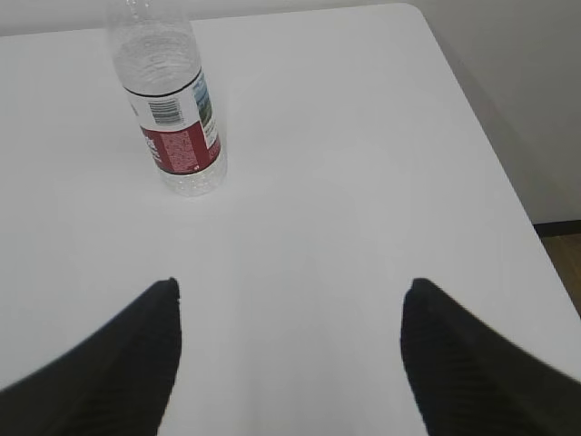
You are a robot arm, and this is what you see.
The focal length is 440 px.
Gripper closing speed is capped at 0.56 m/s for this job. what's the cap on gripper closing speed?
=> The gripper closing speed is capped at 0.56 m/s.
What's the distance to the bottle at (173, 104) from the camera position?
=> 334 mm.
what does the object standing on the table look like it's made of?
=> It looks like clear plastic with a printed label around it.
Report the depth difference of point (50, 78) with respect to point (221, 385).
=> 226 mm.
When you look at this picture and think about how far things are from the camera, which would you say is nearer, point (411, 117) or point (170, 94)?
=> Point (170, 94).
Can you tell how far point (392, 395) is from the camera?
=> 301 mm.
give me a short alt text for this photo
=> Labelled bottle on a table, seen between gripper fingers
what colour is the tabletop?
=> white
